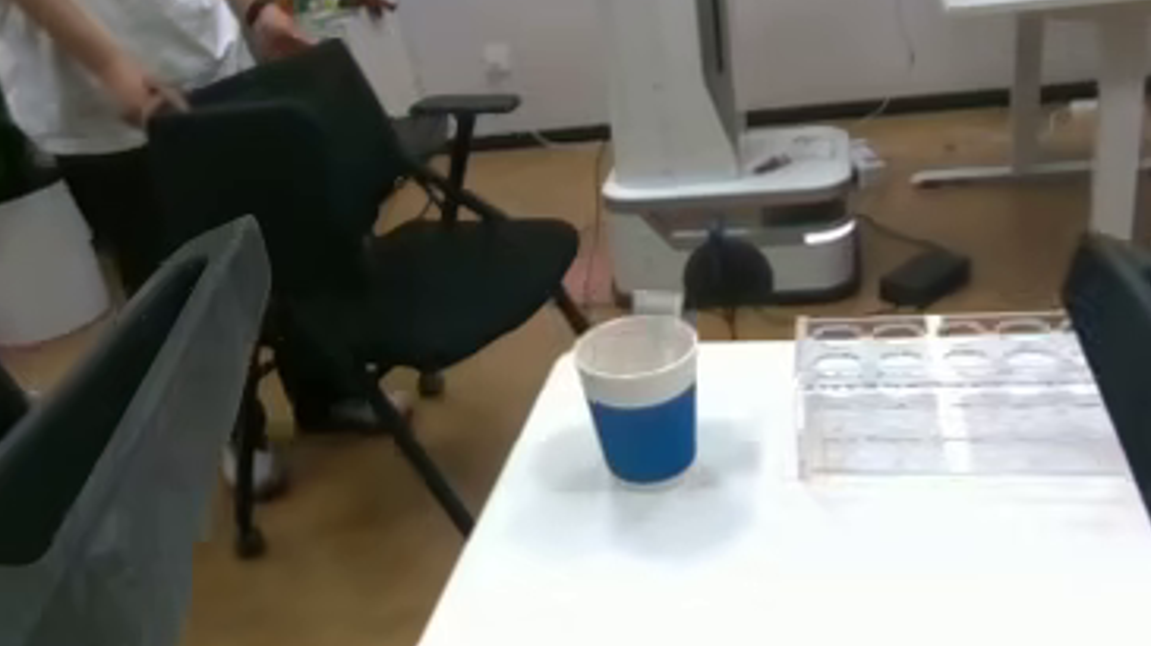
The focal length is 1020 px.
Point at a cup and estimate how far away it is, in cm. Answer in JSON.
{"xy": [635, 354], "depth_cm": 65.9}
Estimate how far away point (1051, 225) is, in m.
2.527
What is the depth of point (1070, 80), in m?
3.398
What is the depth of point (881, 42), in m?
3.494
